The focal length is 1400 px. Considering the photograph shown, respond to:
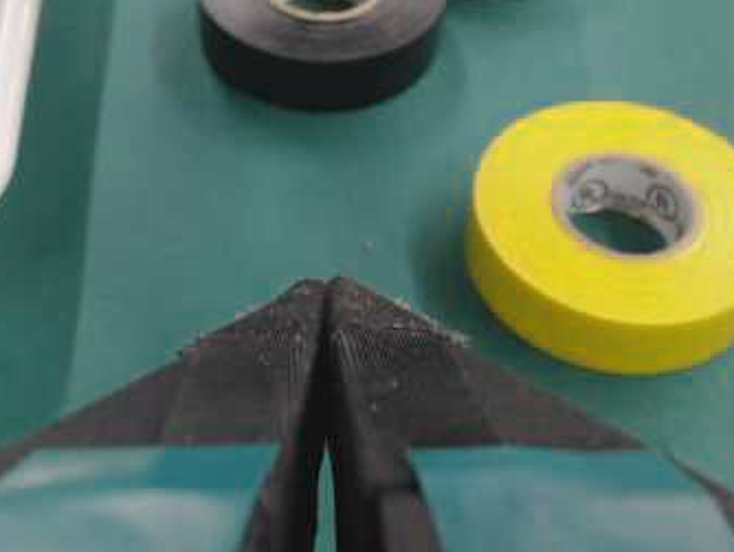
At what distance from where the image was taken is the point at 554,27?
42.3 centimetres

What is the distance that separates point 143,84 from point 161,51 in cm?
1.5

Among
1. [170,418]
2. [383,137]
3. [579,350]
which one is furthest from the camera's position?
[383,137]

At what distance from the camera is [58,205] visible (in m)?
0.359

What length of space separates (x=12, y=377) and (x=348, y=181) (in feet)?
0.345

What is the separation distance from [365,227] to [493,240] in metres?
0.038

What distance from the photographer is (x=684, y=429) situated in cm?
32.9

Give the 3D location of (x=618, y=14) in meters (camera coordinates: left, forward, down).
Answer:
(-0.076, 0.430, -0.079)

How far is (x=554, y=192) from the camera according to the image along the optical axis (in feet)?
1.165

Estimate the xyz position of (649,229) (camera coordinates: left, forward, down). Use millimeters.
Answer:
(-74, 370, -12)

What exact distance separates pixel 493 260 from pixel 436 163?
0.164ft

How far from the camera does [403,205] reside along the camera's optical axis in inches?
14.55

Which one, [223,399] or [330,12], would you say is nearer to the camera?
[223,399]

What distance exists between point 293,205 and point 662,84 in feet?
0.390

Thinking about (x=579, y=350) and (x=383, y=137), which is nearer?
(x=579, y=350)

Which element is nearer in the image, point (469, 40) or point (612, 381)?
point (612, 381)

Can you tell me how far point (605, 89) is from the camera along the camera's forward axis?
15.99 inches

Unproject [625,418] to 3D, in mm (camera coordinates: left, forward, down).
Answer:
(-60, 330, 33)

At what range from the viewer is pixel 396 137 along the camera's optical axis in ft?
1.269

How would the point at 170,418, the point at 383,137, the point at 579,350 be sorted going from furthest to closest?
the point at 383,137 > the point at 579,350 > the point at 170,418

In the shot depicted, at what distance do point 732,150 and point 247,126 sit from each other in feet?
0.422

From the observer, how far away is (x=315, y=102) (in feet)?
1.271

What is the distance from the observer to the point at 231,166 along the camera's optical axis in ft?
1.227
